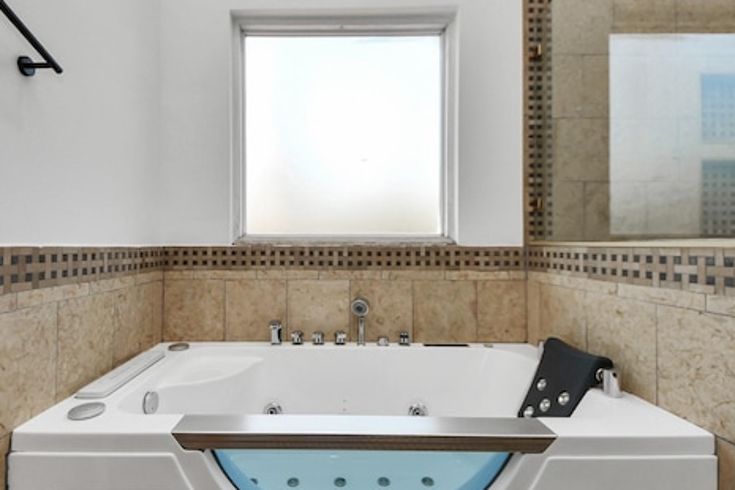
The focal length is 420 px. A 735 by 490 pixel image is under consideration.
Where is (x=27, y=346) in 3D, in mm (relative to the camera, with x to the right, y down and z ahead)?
(-785, 235, 885)

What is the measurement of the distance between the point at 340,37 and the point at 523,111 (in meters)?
0.87

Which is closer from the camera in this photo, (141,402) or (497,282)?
(141,402)

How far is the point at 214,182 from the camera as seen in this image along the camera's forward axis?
1752mm

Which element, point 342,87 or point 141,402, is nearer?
point 141,402

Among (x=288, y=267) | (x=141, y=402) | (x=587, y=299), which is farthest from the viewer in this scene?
(x=288, y=267)

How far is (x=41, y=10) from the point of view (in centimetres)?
96

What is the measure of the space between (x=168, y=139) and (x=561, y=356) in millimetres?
1694

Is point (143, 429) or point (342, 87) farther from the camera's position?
point (342, 87)

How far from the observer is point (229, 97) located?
175 cm

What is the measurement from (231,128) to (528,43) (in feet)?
4.33

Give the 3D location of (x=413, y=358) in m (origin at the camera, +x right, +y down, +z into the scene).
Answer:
(0.17, 0.45, 1.71)

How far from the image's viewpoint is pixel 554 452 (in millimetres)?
956

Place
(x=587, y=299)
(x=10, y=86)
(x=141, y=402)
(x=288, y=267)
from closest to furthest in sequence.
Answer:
(x=10, y=86), (x=141, y=402), (x=587, y=299), (x=288, y=267)

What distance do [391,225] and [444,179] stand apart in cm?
31

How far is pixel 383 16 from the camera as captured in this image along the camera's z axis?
1.84 meters

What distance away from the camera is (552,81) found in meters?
1.83

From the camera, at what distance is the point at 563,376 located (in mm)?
1353

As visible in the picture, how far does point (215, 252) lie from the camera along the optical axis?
5.71 feet

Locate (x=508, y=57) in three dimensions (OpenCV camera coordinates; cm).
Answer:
(58, -80, 186)

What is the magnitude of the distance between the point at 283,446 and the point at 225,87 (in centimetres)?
148

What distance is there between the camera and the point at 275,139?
189 centimetres

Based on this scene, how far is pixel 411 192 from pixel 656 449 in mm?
1252
